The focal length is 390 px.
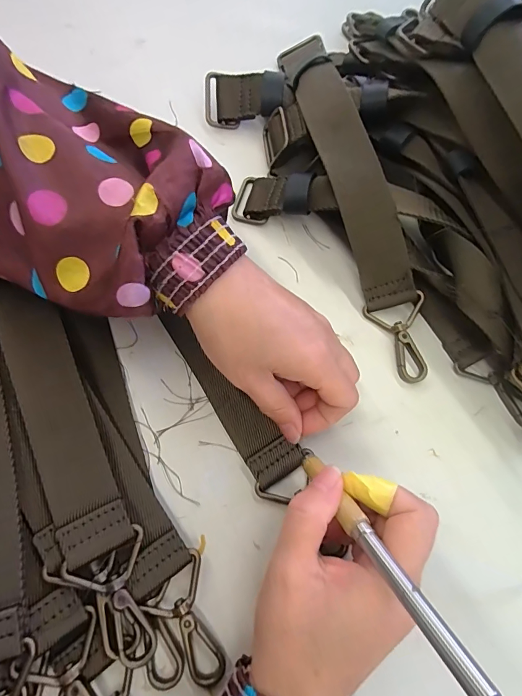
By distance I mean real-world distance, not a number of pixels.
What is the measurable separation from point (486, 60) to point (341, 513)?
0.910 ft

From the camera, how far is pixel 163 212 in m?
0.176

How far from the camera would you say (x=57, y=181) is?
0.635 feet

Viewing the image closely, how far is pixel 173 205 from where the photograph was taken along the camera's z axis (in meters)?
0.178

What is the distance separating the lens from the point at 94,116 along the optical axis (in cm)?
23.4

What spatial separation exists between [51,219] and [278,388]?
0.474 feet

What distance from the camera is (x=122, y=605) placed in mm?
199

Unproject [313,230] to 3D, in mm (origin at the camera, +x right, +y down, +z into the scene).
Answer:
(42, -94, 311)

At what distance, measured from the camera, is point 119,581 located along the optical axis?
0.671ft

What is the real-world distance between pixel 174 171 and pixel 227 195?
4.1cm

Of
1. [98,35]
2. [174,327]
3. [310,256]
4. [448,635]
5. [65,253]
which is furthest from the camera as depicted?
[98,35]

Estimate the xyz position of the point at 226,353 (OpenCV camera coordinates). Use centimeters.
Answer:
(-1.9, 0.3, 20.7)

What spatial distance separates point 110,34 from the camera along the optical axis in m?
0.459

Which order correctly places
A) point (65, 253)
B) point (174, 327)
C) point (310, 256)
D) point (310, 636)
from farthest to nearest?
point (310, 256)
point (174, 327)
point (65, 253)
point (310, 636)

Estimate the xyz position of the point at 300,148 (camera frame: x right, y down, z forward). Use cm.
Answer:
(3.3, -16.3, 31.8)

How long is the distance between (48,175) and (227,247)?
95 mm

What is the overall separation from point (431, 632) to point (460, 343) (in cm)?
19.9

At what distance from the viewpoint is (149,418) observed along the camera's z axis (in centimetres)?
25.5

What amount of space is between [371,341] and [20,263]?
0.227m

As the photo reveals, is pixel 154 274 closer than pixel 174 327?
Yes

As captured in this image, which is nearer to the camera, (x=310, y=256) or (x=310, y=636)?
(x=310, y=636)

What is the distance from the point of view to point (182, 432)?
0.254 metres

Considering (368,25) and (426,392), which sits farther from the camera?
(368,25)
